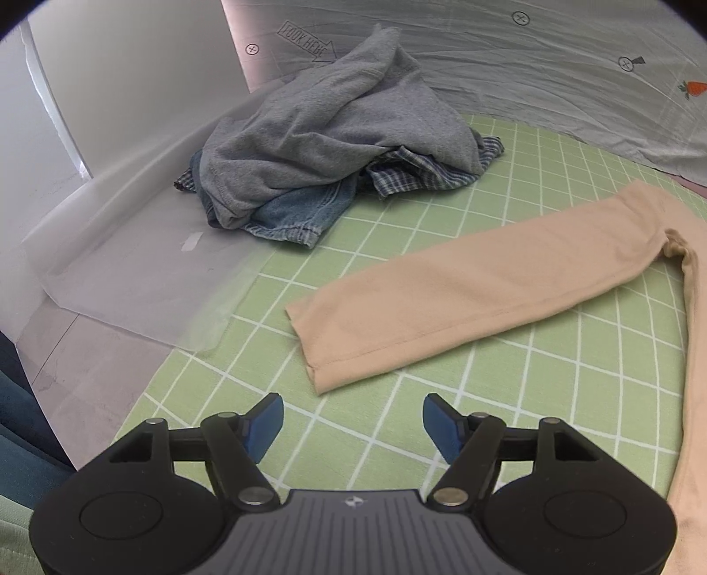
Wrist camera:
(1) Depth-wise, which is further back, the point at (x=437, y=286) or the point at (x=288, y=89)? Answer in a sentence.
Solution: It's the point at (x=288, y=89).
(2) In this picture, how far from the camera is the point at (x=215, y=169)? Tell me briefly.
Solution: Around 11.1 inches.
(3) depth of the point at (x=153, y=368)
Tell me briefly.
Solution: Close to 9.1 inches.
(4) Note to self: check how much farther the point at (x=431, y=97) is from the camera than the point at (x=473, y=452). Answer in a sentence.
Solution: My estimate is 8.7 inches.
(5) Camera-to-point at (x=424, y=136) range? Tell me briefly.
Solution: Depth: 10.7 inches.
